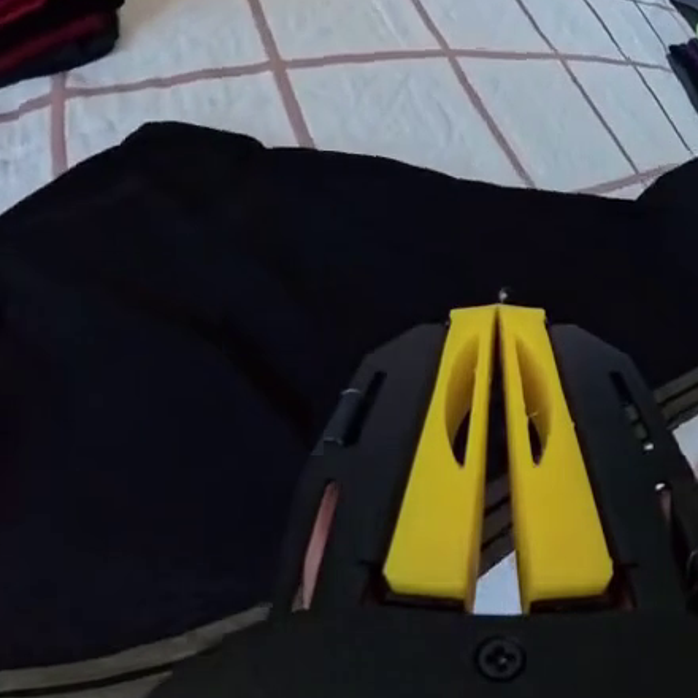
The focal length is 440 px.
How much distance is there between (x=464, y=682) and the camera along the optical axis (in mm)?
45

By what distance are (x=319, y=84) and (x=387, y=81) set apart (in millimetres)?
64

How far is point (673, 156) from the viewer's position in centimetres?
44.6

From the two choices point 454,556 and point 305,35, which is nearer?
point 454,556

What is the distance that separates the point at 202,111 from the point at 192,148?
0.059m

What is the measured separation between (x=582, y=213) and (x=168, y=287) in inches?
13.29

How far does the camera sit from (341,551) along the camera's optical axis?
70mm

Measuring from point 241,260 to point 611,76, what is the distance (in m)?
0.547

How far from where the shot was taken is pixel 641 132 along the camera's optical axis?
1.437 ft

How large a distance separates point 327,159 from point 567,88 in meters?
0.342

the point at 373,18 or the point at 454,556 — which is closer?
the point at 454,556

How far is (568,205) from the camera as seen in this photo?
34.7 centimetres

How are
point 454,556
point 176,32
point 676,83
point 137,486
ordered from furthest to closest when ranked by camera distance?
point 676,83 → point 176,32 → point 137,486 → point 454,556

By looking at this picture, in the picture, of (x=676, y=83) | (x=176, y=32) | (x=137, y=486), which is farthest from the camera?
(x=676, y=83)

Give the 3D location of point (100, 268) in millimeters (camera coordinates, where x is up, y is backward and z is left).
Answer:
(42, -244, 147)

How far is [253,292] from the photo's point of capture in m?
0.267

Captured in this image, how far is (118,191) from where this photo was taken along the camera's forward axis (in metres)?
0.256

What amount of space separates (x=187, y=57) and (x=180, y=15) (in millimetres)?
63

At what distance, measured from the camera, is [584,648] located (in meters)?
0.044

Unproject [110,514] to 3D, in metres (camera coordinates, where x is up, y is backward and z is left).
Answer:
(-0.087, -0.222, 0.133)

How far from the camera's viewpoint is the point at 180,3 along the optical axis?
331 mm

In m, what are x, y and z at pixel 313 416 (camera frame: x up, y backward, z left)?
(-0.038, -0.258, 0.021)

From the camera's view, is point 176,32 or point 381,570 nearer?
point 381,570
